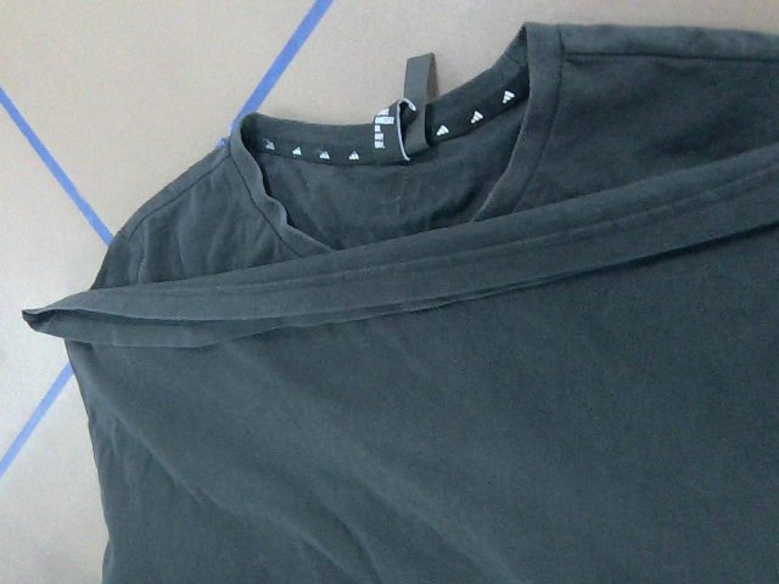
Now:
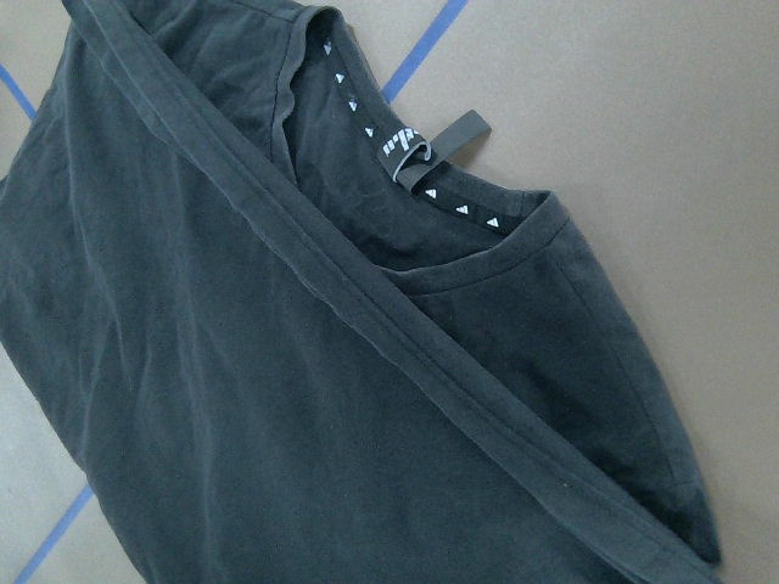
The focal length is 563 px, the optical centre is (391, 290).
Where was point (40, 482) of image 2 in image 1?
out of view
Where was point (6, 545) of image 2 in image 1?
out of view
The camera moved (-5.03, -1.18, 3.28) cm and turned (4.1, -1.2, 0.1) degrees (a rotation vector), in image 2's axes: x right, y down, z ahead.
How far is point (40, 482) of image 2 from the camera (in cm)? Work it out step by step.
In image 1: out of view, so can't triangulate
Depth ≈ 46.4 cm
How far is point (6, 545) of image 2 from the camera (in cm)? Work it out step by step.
In image 1: out of view, so can't triangulate
Depth ≈ 48.3 cm
